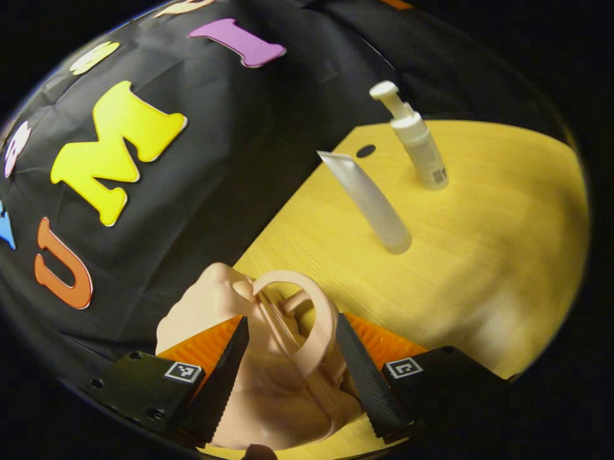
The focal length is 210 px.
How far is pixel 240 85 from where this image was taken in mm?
360

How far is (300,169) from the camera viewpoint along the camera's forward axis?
0.524 metres

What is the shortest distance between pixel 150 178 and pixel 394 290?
52.4 centimetres

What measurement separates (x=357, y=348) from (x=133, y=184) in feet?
1.719

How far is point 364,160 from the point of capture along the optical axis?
43.1 cm

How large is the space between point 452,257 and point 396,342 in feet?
0.549

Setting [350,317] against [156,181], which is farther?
[156,181]

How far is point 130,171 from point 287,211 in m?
0.411

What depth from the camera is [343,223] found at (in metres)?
0.361

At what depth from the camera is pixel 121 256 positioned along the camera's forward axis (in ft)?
1.207

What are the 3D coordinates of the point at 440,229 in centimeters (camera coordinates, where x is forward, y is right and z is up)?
(22.9, 17.8, 0.1)

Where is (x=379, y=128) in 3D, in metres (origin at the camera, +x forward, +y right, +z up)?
(0.481, 0.207, 0.322)

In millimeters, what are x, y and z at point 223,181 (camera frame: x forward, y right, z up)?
(437, -193, 131)

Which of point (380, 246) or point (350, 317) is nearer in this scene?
point (350, 317)

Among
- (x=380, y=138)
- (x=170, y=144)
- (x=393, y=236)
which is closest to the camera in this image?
(x=393, y=236)

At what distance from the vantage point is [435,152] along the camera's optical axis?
22.1 centimetres

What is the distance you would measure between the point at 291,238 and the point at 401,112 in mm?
340

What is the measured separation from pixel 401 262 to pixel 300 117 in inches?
18.13

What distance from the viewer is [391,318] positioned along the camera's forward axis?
0.662 feet

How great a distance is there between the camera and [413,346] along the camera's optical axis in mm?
82

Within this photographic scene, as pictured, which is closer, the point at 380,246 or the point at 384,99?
the point at 384,99

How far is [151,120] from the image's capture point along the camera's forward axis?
0.296 meters

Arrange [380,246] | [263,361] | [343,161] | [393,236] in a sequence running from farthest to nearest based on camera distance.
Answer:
[380,246], [393,236], [343,161], [263,361]
